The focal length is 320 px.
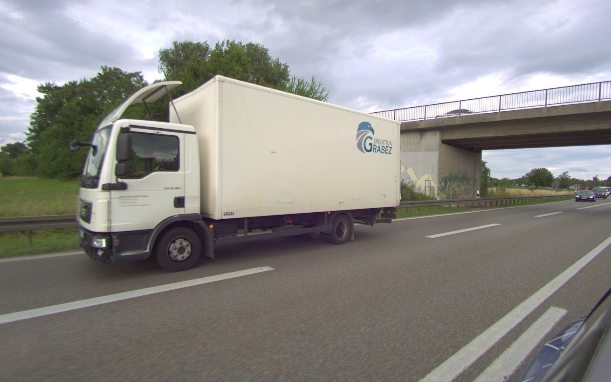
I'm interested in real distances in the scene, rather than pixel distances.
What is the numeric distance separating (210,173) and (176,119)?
133cm

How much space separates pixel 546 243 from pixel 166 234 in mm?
9387

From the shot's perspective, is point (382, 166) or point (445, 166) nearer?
point (382, 166)

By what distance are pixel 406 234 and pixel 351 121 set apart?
3.99 meters

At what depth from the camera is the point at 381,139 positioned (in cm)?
901

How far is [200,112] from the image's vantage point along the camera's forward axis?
6033 mm

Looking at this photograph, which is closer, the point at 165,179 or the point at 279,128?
the point at 165,179

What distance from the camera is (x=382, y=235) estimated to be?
31.4ft

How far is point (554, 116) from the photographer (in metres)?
20.0

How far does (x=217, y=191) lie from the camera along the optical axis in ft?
19.3

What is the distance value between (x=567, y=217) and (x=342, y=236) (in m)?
14.5

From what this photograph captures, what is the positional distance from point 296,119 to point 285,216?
2278mm

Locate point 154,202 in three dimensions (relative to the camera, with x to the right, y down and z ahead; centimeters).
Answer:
(-242, 24, 520)

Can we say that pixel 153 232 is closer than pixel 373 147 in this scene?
Yes

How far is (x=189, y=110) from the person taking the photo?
7772mm

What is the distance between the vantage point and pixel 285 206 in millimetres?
6762

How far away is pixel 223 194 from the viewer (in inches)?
235

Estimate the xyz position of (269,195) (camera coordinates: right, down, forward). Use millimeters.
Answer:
(-654, 156, 6496)

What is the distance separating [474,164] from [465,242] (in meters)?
23.2

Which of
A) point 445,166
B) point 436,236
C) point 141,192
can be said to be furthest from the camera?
point 445,166

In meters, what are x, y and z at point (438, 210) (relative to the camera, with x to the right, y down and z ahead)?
(8.06, 1.30, 18.55)

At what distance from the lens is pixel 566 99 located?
19157mm

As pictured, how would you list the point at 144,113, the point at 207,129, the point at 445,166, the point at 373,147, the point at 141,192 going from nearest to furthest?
the point at 141,192
the point at 144,113
the point at 207,129
the point at 373,147
the point at 445,166
